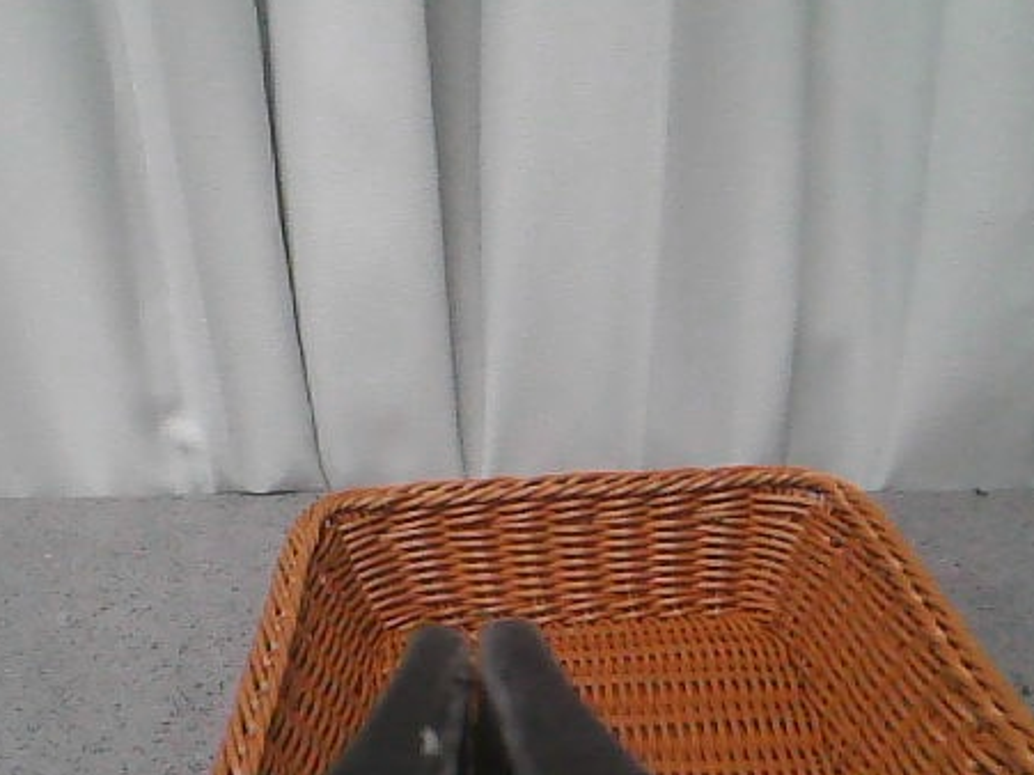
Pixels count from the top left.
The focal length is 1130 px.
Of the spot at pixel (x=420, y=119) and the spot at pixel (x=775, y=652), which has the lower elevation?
spot at pixel (x=775, y=652)
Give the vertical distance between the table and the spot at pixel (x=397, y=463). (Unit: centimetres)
1.9
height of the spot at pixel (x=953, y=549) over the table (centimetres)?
0.0
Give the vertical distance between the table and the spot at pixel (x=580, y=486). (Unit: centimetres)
6.9
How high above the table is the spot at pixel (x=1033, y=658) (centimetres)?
0.0
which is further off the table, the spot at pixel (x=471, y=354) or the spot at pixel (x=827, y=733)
spot at pixel (x=471, y=354)
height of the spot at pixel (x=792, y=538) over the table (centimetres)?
4.9
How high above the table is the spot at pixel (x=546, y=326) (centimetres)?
10.0
